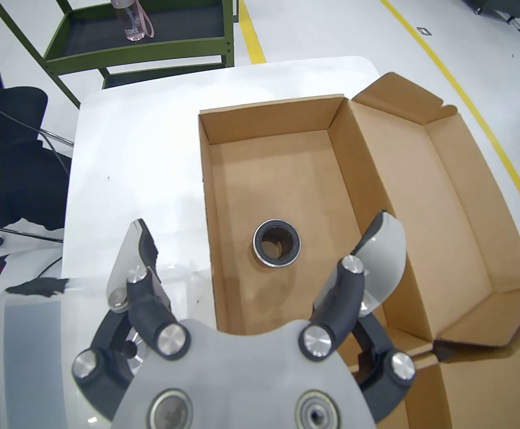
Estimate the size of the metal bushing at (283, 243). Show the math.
Real span ≈ 5.1 cm
Edge pixels: (252, 243), (301, 243)
Span in pixels = 301 − 252 = 49 px
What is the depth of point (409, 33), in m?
1.287
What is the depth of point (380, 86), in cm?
24.5
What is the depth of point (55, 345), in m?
0.223
